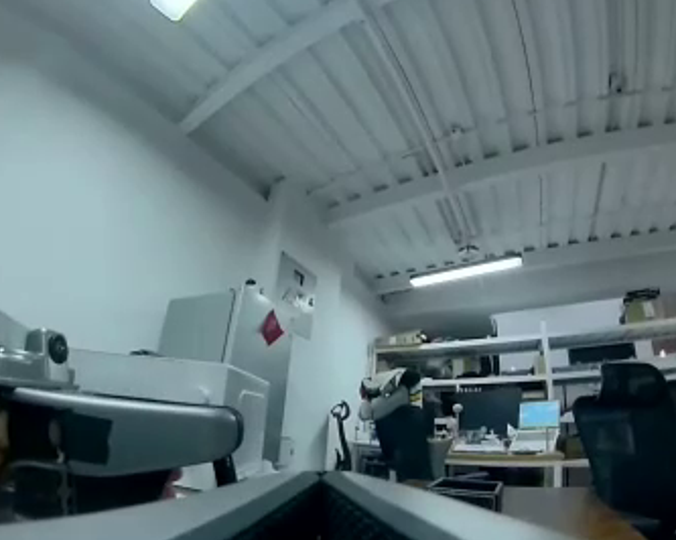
Could you figure out which of point (579, 335) and point (191, 376) is farther away?
Point (579, 335)
Could you figure out which of point (502, 380) and point (185, 70) is farther away?
Point (502, 380)
Could you figure out which of point (218, 189) and point (299, 228) is farther away?
Point (299, 228)
Is the separation between point (57, 271) and the camera under 0.5 m?
No
Estimate the true distance between point (191, 376) and point (299, 228). (Unit: meters)
2.3 m
